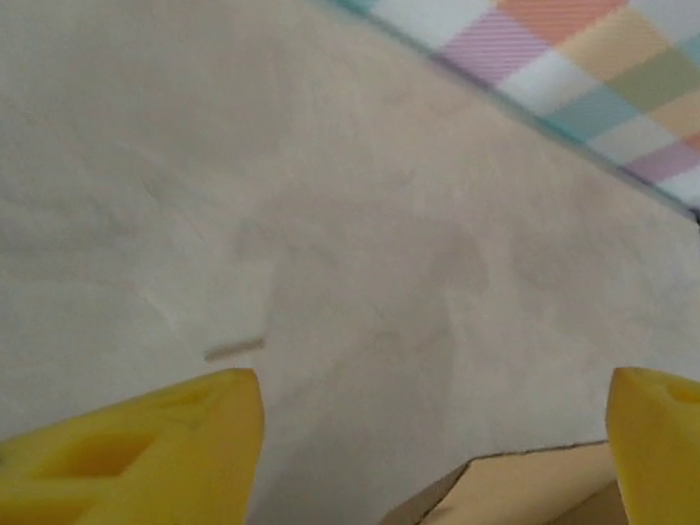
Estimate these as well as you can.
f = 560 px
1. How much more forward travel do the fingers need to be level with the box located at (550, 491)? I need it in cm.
Approximately 8.7 cm
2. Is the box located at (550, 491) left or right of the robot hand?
Right
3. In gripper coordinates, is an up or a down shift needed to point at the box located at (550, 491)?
Down
